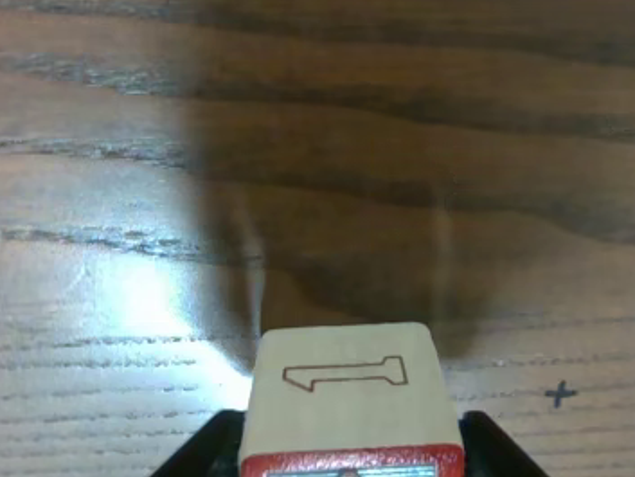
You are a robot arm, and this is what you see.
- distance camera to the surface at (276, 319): 10.2cm
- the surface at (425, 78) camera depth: 8.6cm
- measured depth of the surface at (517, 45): 8.4cm
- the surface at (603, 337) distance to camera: 10.4cm
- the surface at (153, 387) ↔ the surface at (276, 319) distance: 2.7cm
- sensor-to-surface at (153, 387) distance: 10.8cm
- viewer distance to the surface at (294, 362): 9.1cm
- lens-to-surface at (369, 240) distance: 9.6cm
